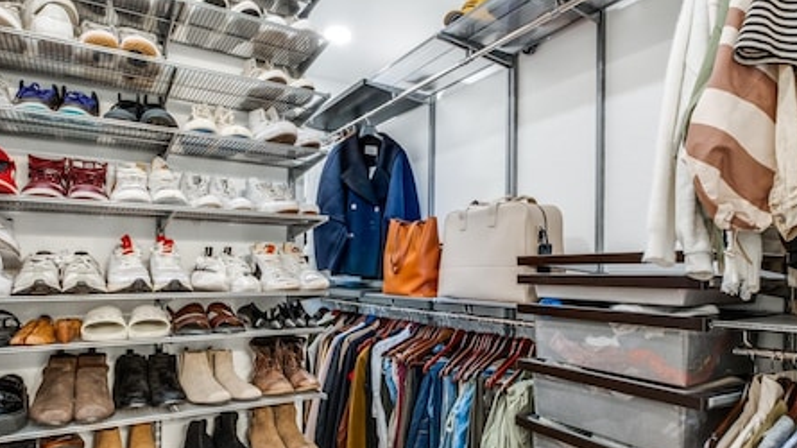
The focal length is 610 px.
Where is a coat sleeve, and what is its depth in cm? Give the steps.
Location: (335, 215)
Edges: (330, 269), (337, 146)
Apparent size = √((337 - 330)² + (269 - 146)²) = 123 px
True size ≈ 50.1 cm
Distance from the camera = focal length × true size / apparent size = 610 × 50.1 / 123 = 248.5 cm
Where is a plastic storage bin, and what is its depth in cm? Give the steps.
Location: (636, 344)
Edges: (520, 310), (747, 361)
Apparent size = √((747 - 520)² + (361 - 310)²) = 233 px
True size ≈ 50.6 cm
Distance from the camera = focal length × true size / apparent size = 610 × 50.6 / 233 = 132.5 cm
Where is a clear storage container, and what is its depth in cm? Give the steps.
Location: (634, 409)
Edges: (536, 393), (719, 422)
Apparent size = √((719 - 536)² + (422 - 393)²) = 185 px
True size ≈ 40.0 cm
Distance from the camera = focal length × true size / apparent size = 610 × 40.0 / 185 = 131.9 cm
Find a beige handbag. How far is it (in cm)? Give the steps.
Location: (497, 248)
Edges: (439, 287), (556, 206)
Apparent size = √((556 - 439)² + (287 - 206)²) = 142 px
True size ≈ 40.2 cm
Distance from the camera = focal length × true size / apparent size = 610 × 40.2 / 142 = 172.7 cm
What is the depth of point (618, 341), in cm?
135.2
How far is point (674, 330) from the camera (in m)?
1.26
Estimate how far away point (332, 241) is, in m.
2.45
